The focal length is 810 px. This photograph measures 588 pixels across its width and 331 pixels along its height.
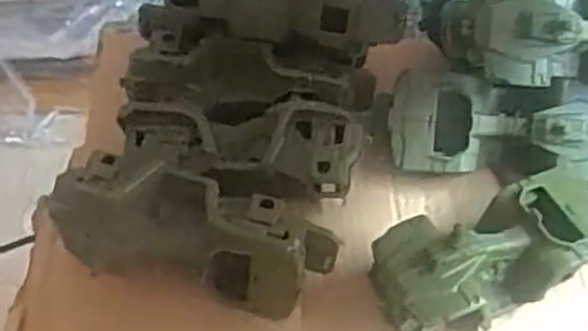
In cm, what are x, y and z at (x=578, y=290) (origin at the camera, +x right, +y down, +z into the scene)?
(20.5, 9.0, 56.9)

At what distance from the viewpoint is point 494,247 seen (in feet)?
1.744

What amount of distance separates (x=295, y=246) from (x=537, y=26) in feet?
0.718

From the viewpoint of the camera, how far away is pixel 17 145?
1.637 meters

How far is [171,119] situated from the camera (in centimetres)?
58.3

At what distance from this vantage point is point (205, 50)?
24.36 inches

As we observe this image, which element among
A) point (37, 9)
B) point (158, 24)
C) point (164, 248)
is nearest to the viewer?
point (164, 248)

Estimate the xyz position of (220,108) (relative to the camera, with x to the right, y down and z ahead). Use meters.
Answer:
(-0.056, -0.044, 0.619)

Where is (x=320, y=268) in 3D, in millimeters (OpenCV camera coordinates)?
(19, 71, 557)

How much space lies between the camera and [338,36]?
2.016 feet

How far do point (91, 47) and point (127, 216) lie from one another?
919 millimetres

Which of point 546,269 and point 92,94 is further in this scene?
point 92,94

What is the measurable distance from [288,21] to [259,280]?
201 millimetres

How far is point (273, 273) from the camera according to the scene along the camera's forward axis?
0.524m

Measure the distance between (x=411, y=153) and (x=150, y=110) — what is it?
0.646 feet

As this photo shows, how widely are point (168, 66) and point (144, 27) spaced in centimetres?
7.6

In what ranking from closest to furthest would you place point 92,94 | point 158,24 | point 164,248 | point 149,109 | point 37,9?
point 164,248 < point 149,109 < point 158,24 < point 37,9 < point 92,94

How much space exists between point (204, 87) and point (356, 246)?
16.6cm

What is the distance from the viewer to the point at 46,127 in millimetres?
1633

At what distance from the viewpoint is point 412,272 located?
51.7 cm

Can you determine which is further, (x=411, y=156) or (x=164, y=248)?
(x=411, y=156)

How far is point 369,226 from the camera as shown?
61.1 cm
